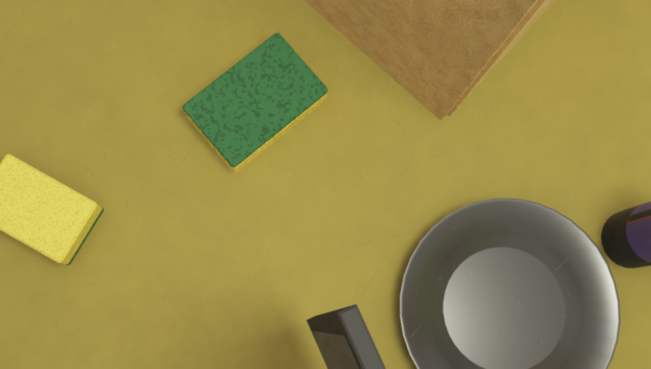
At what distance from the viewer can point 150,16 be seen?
0.72m

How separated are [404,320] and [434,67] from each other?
216mm

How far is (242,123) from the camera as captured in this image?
68.2 centimetres

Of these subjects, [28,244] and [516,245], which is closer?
[28,244]

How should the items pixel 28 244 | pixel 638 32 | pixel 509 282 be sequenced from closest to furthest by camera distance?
1. pixel 28 244
2. pixel 509 282
3. pixel 638 32

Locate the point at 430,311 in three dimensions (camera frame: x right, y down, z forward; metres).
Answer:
(0.092, 0.112, 0.682)

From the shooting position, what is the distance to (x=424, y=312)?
679 millimetres

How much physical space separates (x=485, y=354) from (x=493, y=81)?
253 mm

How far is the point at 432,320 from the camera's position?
0.68 metres

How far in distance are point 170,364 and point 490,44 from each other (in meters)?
0.38

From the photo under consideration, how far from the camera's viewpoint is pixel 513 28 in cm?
50.2

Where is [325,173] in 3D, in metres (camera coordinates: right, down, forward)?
(0.000, -0.010, 0.708)

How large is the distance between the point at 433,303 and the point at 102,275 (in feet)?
0.96

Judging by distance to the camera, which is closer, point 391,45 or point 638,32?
point 391,45

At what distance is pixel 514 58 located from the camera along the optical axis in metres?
0.74

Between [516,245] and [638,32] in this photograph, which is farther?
[638,32]

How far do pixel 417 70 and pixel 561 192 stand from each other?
0.18 meters

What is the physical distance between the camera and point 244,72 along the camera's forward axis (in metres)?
0.69

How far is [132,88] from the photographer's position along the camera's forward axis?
712mm

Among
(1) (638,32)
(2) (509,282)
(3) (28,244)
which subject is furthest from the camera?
(1) (638,32)

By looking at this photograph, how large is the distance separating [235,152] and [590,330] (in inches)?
13.76

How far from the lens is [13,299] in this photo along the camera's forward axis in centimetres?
67.2

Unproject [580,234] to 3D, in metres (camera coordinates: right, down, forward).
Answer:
(0.227, 0.044, 0.689)
